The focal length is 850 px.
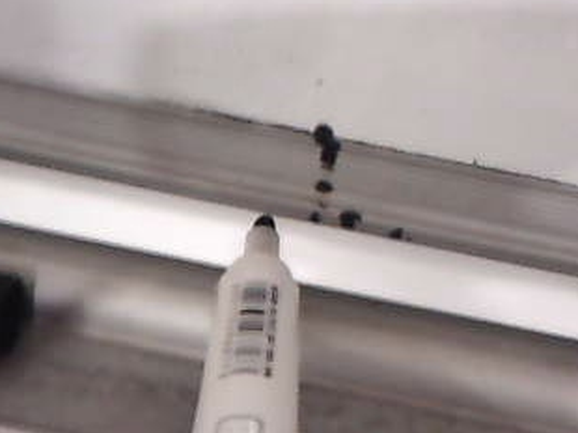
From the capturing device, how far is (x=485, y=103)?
13.9 centimetres

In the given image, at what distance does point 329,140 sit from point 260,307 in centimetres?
3.2

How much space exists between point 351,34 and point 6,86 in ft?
0.210

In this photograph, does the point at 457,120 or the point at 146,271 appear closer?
the point at 457,120

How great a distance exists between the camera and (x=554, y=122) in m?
0.138

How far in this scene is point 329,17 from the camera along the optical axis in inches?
5.30

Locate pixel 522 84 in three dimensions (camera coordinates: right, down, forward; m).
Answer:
(0.037, -0.021, 0.135)

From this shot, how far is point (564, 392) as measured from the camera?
15.4 centimetres

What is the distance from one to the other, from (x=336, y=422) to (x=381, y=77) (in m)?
0.060

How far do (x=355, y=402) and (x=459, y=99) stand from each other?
57mm

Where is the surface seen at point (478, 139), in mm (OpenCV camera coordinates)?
(32, -13, 143)

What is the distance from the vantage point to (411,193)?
15.0 cm

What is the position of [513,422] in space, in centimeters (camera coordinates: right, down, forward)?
(4.1, 3.7, 15.2)

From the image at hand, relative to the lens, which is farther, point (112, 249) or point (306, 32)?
point (112, 249)

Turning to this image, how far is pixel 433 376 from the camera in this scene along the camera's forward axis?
0.510 feet

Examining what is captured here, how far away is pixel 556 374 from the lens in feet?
0.509

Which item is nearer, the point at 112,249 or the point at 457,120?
the point at 457,120

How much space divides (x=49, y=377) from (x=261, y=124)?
0.059 meters

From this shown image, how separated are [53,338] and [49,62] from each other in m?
0.050

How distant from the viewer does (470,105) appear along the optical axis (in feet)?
0.456

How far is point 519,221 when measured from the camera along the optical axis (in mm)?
148
